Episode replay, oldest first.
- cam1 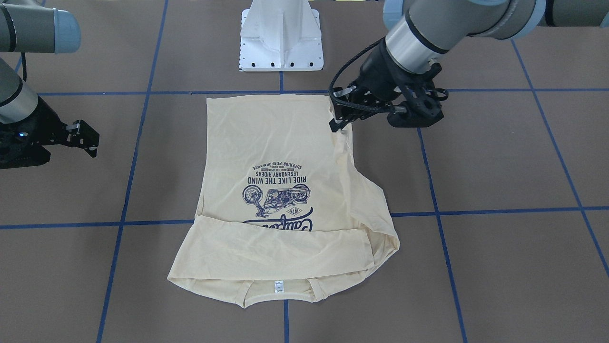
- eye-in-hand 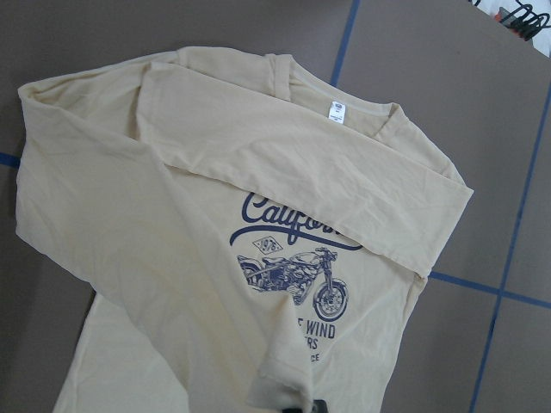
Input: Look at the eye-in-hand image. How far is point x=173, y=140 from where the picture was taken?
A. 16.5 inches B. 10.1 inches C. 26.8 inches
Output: A.
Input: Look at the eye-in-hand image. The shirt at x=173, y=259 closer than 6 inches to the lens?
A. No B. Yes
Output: A.
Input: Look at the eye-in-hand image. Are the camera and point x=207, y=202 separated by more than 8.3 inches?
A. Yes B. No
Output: A.
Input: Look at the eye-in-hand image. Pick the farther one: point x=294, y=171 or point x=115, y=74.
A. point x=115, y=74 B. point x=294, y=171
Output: B.
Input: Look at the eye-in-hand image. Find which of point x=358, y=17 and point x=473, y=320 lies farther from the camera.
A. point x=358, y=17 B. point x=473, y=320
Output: B.
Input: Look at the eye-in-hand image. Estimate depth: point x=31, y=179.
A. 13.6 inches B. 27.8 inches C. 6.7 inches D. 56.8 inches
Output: A.
